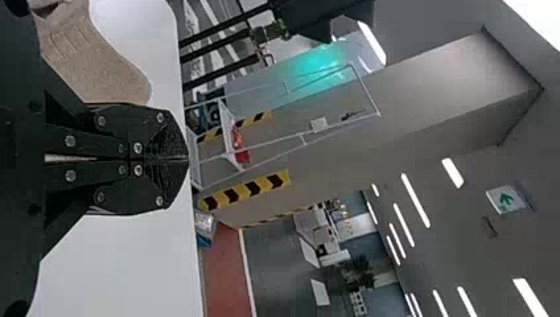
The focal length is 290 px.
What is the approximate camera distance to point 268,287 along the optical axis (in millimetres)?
3498

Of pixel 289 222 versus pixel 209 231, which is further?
pixel 289 222

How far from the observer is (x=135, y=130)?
0.157 meters

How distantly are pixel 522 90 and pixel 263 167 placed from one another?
6.440 ft

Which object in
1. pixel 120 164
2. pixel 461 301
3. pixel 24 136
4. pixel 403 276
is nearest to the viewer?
pixel 24 136

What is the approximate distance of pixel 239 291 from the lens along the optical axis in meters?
2.705

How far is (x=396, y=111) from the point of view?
2217 millimetres

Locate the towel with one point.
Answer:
(98, 60)

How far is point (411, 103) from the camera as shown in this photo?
2.210 metres

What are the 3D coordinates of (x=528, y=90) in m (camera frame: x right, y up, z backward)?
(1.724, 0.471, -2.002)

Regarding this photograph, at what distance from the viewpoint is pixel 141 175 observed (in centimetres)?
16.1

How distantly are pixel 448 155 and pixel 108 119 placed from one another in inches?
115.23

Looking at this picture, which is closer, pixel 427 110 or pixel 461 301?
pixel 427 110

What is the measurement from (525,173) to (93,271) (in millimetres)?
3167

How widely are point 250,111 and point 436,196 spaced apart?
3.814 metres

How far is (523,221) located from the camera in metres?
2.731

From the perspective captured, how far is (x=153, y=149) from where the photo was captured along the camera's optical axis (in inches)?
6.67

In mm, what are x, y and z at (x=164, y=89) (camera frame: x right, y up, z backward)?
(-269, 153, -640)
